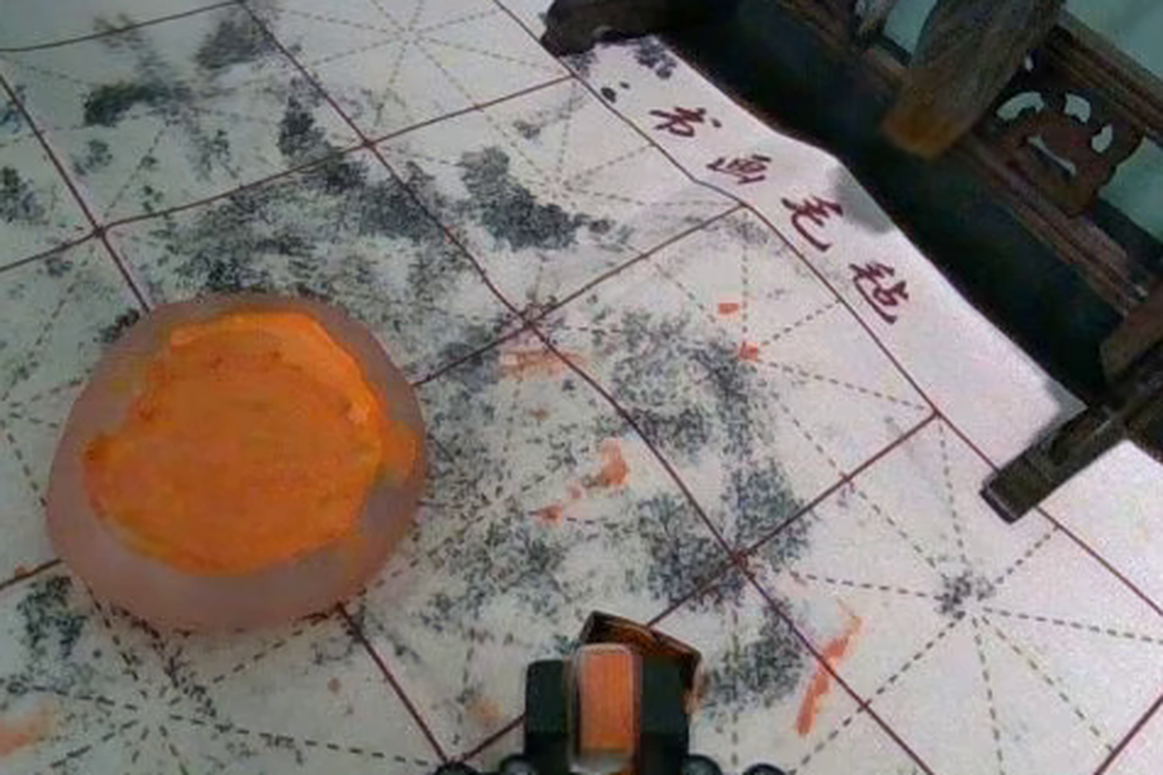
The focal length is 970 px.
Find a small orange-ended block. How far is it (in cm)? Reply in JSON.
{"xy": [602, 668], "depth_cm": 15.4}
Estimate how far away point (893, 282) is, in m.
0.35
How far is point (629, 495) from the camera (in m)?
0.28
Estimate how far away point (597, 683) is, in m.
0.15
